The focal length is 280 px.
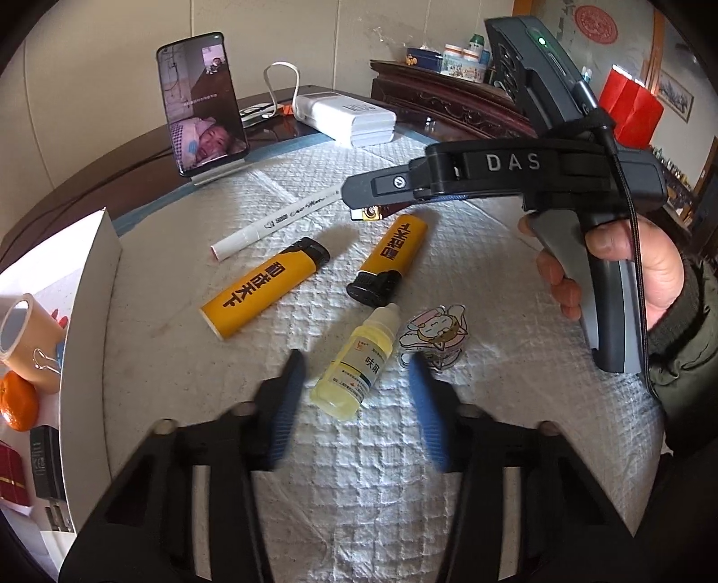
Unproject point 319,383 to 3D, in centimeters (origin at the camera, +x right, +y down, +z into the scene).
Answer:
(-1.4, 3.5, 10.3)

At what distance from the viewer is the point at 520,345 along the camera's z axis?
0.455 feet

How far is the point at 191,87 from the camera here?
0.17m

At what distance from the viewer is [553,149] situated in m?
0.07

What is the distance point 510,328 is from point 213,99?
314mm

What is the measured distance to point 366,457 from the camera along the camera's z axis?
0.10 meters

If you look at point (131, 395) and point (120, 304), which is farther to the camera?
point (120, 304)

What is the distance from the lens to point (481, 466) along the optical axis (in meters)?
0.05

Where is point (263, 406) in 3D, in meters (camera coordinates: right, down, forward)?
(-0.029, 0.036, 0.079)

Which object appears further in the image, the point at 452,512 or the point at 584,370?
the point at 584,370

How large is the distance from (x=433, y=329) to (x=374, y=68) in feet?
2.89

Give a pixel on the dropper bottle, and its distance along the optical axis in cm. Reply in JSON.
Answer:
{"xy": [354, 363], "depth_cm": 10.7}

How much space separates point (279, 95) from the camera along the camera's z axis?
477 millimetres

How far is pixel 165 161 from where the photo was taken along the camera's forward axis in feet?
0.87

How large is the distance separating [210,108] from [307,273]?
0.21 metres

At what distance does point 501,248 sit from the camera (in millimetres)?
192

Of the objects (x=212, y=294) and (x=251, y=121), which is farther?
(x=251, y=121)

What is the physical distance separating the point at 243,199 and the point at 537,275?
0.24 metres
